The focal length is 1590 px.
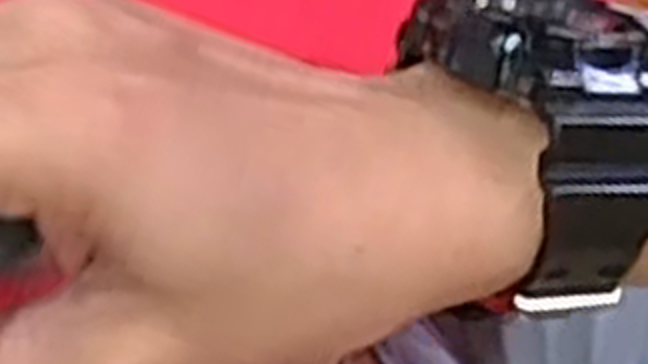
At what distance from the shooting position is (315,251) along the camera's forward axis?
281mm

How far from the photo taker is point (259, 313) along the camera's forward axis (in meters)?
0.282

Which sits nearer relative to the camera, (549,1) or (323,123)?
(323,123)

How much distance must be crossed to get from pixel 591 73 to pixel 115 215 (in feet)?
0.312

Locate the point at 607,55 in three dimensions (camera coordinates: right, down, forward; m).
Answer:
(0.054, -0.024, 0.302)

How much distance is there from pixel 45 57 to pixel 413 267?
3.00 inches

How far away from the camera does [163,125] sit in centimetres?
26.6

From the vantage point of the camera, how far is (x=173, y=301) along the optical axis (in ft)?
0.906

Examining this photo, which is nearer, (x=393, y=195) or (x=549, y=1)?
(x=393, y=195)

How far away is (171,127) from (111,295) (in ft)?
0.110

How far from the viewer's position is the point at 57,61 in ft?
0.862

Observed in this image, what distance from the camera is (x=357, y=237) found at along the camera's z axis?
0.932ft

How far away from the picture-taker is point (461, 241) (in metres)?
0.291

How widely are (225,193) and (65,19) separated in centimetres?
4.1

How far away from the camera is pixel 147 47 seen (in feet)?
0.916

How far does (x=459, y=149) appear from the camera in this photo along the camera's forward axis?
0.980ft

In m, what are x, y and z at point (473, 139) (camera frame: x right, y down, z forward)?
(0.028, -0.008, 0.302)

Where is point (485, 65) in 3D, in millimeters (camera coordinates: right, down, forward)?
(31, -22, 301)

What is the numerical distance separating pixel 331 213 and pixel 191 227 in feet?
0.089

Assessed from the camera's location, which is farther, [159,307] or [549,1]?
[549,1]

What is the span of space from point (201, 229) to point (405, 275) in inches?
1.59
